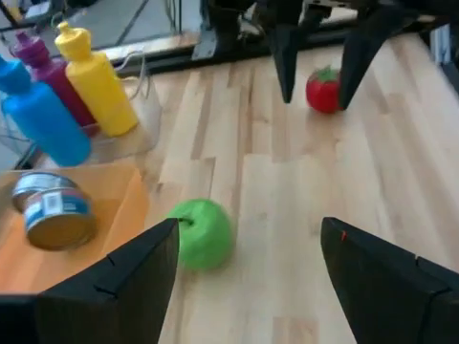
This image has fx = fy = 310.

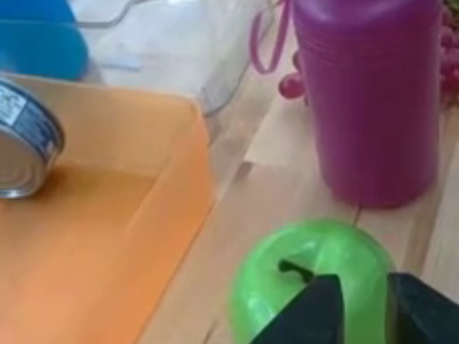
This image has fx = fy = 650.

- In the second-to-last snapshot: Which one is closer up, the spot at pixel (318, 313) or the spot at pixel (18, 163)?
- Pretty sure it's the spot at pixel (318, 313).
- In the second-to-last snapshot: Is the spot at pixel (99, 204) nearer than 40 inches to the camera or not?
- Yes
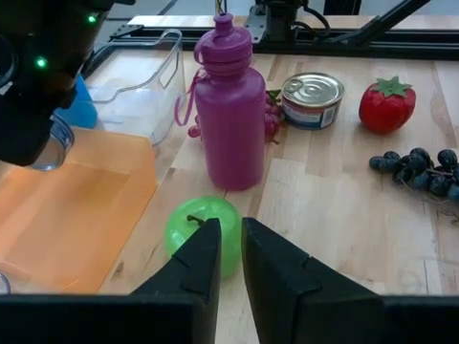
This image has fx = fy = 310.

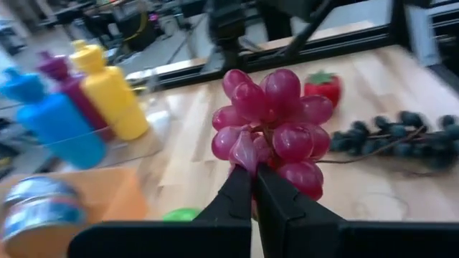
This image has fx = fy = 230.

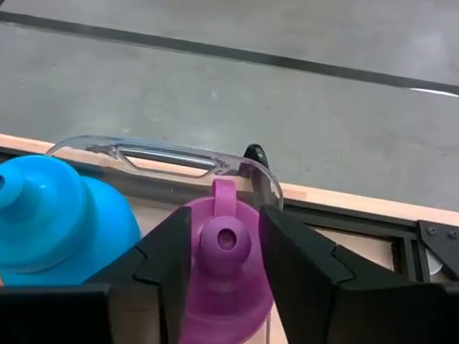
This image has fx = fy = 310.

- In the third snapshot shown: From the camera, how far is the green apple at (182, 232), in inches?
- The green apple at (182, 232) sits about 10.7 inches away.
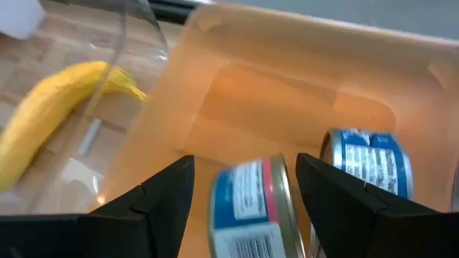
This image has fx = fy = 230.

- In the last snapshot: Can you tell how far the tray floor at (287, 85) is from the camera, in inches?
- Approximately 8.6 inches.
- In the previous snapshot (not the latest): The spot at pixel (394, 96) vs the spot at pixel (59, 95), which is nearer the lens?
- Looks like the spot at pixel (59, 95).
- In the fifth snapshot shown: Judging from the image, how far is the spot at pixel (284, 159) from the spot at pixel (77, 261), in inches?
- That's roughly 48.4 inches.
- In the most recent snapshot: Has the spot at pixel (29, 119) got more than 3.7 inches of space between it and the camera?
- Yes
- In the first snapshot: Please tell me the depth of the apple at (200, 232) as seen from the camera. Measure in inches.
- 12.6 inches from the camera.
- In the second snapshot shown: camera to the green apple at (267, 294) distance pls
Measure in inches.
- Somewhere near 10.7 inches.
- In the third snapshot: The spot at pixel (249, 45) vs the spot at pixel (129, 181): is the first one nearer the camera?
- Yes
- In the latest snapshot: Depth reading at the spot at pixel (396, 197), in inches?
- Close to 2.6 inches.
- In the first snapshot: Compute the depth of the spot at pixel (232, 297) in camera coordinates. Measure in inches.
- Somewhere near 13.3 inches.
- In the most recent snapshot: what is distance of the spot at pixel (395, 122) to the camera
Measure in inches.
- 7.4 inches.
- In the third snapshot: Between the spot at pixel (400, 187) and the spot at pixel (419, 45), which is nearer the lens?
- The spot at pixel (400, 187), I think.
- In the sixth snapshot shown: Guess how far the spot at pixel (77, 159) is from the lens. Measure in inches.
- 9.4 inches from the camera.
